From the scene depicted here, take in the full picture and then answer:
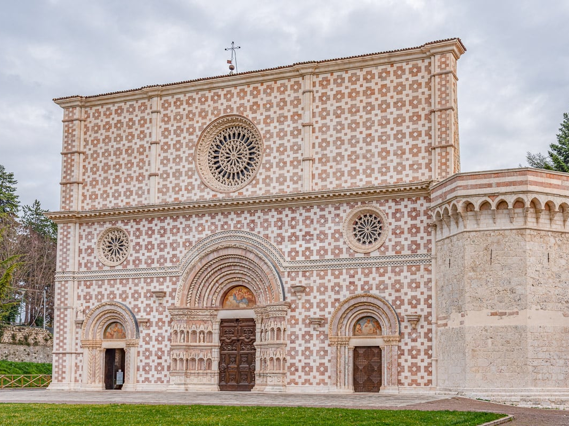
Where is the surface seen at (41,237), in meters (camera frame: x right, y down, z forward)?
(-18.42, 1.90, 60.66)

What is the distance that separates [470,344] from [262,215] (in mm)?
9424

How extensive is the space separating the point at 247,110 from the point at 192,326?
864cm

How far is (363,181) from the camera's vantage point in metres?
28.8

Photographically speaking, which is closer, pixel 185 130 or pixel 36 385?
pixel 185 130

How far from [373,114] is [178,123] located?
816 centimetres

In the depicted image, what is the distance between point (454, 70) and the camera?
2842 centimetres

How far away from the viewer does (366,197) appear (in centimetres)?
2828

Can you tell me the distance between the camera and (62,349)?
32.2 meters

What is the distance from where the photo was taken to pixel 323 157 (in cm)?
2953

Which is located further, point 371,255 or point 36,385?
point 36,385

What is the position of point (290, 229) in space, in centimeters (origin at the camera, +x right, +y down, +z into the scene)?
(21, 61, 2941)

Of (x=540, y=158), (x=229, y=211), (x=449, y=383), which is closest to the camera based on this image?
(x=449, y=383)

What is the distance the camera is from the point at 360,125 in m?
29.3

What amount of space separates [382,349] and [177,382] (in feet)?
26.2

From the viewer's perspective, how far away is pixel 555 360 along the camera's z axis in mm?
23893

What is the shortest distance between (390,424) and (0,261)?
32.7m

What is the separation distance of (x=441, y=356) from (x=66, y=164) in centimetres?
1774

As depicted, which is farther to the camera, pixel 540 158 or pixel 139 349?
pixel 540 158

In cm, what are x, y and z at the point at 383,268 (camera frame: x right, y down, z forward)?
(344, 194, 2768)

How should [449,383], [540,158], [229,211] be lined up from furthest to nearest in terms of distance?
[540,158] → [229,211] → [449,383]

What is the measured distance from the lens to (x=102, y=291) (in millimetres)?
32164

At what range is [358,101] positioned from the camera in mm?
29466
